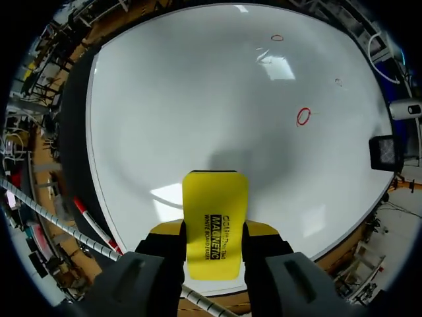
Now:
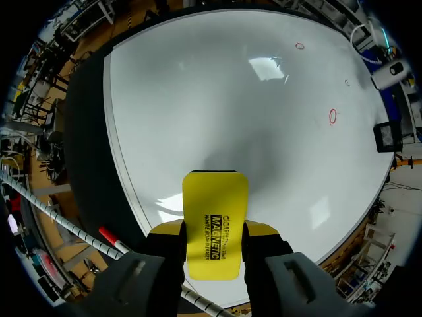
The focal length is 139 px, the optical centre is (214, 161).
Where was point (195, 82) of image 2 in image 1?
[147, 81]
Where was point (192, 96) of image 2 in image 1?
[141, 95]
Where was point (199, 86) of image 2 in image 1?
[149, 85]
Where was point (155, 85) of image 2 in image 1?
[119, 85]
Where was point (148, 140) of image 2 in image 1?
[107, 131]
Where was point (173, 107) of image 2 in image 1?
[127, 105]
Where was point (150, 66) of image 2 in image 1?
[120, 67]
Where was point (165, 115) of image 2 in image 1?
[120, 111]
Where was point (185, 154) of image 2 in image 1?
[128, 145]
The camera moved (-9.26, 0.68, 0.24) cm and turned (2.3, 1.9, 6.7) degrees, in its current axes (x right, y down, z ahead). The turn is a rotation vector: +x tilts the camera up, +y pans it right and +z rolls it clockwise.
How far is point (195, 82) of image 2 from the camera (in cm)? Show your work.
Match in image 1: (147, 81)
Lens distortion: too large to triangulate
Estimated depth: about 16.3 cm
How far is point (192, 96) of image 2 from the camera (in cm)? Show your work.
Match in image 1: (141, 95)
Lens distortion: too large to triangulate
Estimated depth: about 16.3 cm
